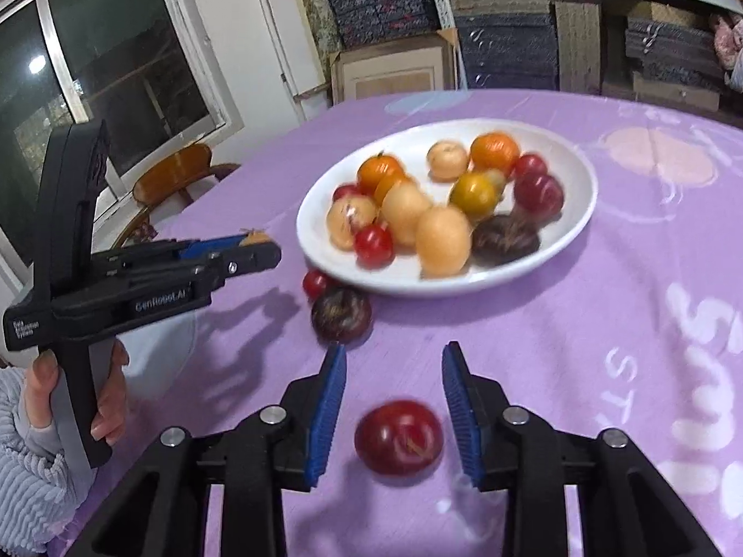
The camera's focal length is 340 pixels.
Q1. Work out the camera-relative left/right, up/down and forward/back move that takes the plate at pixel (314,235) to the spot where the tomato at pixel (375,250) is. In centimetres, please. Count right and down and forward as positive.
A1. (5.3, 1.4, -3.3)

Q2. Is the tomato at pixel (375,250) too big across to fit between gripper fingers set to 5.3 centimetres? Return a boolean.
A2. false

